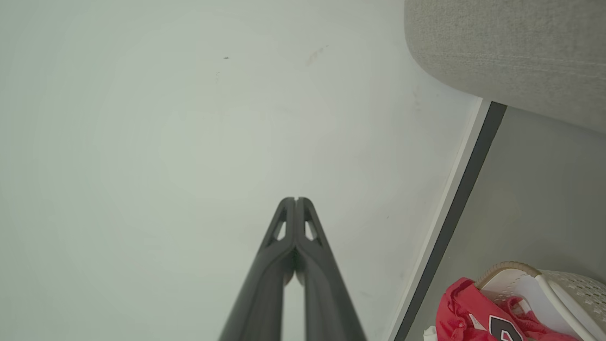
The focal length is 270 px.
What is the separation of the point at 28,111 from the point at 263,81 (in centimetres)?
47.8

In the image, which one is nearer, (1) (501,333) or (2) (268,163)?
(1) (501,333)

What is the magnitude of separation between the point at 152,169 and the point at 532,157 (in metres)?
0.793

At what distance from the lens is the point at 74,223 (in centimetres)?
60.5

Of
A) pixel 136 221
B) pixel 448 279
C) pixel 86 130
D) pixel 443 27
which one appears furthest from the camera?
pixel 448 279

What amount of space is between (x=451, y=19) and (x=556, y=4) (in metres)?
0.113

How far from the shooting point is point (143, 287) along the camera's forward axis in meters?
0.699

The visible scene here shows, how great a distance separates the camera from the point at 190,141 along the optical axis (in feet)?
1.832

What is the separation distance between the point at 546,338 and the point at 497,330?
6.3 cm

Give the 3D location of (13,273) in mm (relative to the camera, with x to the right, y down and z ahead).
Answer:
(-789, 277, 640)

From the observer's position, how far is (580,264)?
405 mm

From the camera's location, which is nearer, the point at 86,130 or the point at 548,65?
the point at 548,65

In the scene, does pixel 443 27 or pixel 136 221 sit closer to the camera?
pixel 443 27

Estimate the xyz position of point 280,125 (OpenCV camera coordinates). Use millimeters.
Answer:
(-50, -94, 561)

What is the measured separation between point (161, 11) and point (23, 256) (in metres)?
0.715

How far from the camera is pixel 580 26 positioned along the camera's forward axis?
0.489 feet

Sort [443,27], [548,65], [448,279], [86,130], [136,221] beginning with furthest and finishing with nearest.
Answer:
[448,279] > [136,221] > [86,130] > [443,27] > [548,65]

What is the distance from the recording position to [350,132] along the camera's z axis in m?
0.581

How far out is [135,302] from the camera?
0.717 m

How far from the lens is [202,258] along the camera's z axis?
67.8 cm

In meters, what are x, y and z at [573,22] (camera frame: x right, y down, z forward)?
(0.161, -0.089, 0.152)

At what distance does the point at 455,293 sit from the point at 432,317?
0.373 m

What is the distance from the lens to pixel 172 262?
2.214 feet
